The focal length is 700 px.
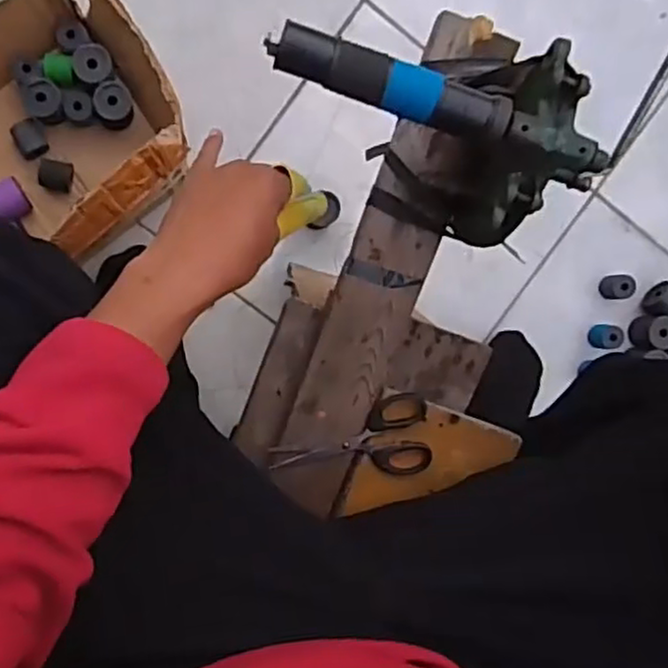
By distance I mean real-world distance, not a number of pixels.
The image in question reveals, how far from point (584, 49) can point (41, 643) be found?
980 millimetres

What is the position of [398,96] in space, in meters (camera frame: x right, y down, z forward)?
(0.041, -0.152, 0.468)

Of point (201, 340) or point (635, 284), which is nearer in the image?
point (201, 340)

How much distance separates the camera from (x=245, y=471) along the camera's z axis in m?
0.540

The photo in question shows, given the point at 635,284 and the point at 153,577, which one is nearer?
the point at 153,577

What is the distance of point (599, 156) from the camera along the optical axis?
1.601 feet

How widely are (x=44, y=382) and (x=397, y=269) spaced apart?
30.5cm

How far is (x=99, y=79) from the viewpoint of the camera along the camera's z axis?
820 millimetres

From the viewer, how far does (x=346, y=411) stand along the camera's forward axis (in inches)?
24.19

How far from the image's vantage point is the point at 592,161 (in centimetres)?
48.8

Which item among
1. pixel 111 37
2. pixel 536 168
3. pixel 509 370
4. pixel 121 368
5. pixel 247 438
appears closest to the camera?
pixel 121 368

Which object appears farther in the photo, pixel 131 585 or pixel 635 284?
pixel 635 284

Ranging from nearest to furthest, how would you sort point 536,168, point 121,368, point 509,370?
point 121,368, point 536,168, point 509,370

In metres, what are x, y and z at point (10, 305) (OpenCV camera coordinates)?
(-0.210, -0.018, 0.440)

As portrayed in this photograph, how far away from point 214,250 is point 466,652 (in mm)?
438

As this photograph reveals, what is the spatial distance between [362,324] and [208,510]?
20.1 cm

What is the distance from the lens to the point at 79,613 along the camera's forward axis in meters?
0.477

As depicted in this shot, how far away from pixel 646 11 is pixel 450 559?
784 millimetres

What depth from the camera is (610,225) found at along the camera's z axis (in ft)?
3.261

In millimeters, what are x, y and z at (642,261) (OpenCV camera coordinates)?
(428, -97, 1022)

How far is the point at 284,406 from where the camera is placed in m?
0.620

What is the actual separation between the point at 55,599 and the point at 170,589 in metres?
0.135

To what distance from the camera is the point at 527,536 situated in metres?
0.644
